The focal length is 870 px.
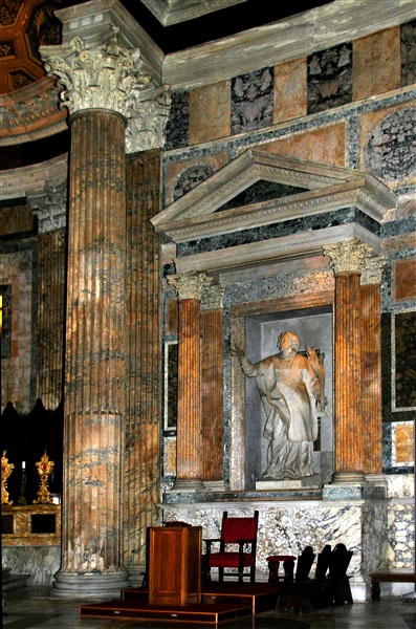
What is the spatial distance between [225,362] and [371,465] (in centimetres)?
316

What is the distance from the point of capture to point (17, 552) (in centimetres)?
1534

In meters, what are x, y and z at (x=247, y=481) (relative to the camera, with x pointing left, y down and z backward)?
(-0.65, 2.74, -14.21)

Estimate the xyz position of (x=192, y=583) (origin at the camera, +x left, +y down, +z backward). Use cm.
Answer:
(19, 319, -1030)

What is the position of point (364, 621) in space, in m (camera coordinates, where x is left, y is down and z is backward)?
(-1.69, 3.32, -9.40)

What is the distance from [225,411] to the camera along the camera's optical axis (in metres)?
14.3

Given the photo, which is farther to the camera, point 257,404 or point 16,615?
point 257,404

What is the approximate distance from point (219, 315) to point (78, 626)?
6466mm

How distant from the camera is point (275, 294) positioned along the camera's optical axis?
564 inches

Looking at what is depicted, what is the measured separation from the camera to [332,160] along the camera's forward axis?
45.7 ft

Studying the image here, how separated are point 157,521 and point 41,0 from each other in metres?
10.6

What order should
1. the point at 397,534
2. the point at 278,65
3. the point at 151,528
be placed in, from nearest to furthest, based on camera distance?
the point at 151,528
the point at 397,534
the point at 278,65

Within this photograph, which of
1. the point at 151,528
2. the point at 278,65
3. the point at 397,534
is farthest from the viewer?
the point at 278,65

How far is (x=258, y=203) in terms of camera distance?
13594 millimetres

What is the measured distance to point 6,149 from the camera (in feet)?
62.7

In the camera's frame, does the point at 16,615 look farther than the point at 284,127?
No

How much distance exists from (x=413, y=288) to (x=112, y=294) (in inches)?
176

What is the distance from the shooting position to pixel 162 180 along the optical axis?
15641 millimetres

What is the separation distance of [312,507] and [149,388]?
3715mm

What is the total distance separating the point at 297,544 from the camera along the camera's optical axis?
12656 millimetres

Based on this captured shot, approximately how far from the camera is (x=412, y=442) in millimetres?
12438

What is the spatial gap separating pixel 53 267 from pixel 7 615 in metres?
8.96
